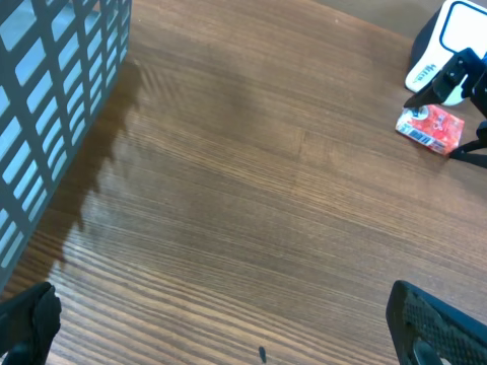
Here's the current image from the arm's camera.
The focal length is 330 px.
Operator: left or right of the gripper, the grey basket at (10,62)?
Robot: Left
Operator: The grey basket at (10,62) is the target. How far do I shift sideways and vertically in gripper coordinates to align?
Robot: Left: 97 mm, up: 56 mm
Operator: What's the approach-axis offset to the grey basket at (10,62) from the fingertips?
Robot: 87 mm
